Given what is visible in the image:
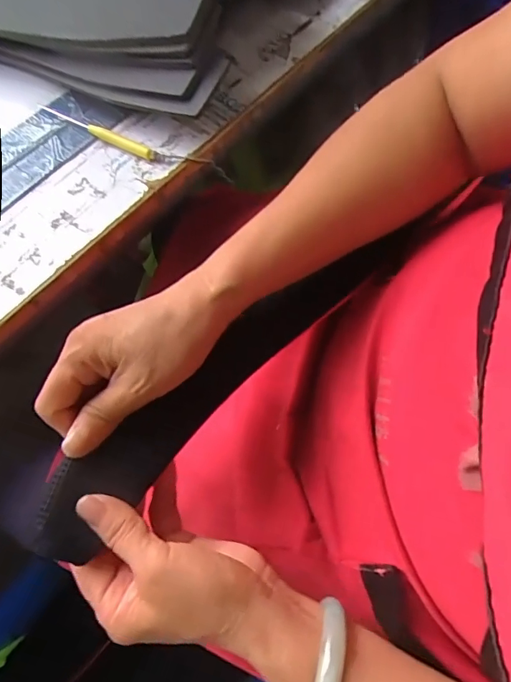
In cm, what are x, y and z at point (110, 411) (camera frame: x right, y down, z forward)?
(-8.5, 4.1, 26.9)

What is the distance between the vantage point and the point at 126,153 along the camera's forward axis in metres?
0.452

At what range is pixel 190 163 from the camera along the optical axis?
0.453 m

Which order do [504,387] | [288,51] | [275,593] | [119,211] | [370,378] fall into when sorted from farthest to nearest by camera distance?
[288,51]
[119,211]
[370,378]
[275,593]
[504,387]

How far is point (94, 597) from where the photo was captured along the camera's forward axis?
25.7 cm

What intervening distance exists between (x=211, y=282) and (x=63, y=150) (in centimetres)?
28.8

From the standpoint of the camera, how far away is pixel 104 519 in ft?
0.849

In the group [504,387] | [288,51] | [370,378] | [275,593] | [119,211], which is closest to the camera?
[504,387]

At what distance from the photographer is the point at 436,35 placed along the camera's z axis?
0.795 metres

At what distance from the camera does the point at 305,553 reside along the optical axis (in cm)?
31.6

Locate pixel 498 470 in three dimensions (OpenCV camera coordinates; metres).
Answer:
(0.088, 0.047, 0.165)

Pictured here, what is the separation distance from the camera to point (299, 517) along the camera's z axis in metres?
0.327

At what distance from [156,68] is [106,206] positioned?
134mm

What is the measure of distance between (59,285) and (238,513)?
0.250m

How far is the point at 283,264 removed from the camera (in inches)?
11.69

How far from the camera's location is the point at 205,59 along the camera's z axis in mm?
415

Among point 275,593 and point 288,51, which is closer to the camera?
point 275,593

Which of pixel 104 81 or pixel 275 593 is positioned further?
pixel 104 81

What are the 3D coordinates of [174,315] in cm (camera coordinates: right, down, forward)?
(-4.7, -1.5, 26.5)

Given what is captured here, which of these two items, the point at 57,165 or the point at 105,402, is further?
the point at 57,165

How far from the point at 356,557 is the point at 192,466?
13.6cm

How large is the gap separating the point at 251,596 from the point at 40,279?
1.008 ft

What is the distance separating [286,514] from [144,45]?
41.8 cm
